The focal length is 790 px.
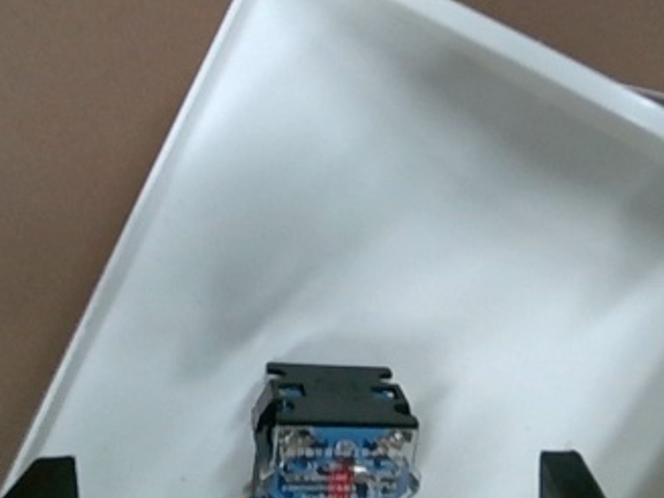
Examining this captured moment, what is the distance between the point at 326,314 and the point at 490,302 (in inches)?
1.78

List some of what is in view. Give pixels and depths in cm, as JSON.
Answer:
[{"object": "green-capped button", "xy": [335, 490], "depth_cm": 18.3}]

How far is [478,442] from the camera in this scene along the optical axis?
22.9 cm

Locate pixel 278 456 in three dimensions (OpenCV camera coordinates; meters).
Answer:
(-0.012, 0.046, 0.182)

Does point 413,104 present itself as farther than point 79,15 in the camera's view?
No

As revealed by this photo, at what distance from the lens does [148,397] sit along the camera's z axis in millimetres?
218

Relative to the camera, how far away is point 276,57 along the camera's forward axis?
0.610 ft

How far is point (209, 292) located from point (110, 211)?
68 mm

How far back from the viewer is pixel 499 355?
0.222 metres

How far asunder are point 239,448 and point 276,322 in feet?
0.120

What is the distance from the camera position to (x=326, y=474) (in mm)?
183

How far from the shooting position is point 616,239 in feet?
0.684

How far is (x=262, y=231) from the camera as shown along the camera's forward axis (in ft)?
0.670

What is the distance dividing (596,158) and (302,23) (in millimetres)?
82

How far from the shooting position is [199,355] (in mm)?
215

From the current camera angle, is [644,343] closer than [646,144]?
No

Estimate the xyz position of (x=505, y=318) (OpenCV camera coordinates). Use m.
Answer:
(0.048, 0.019, 0.218)
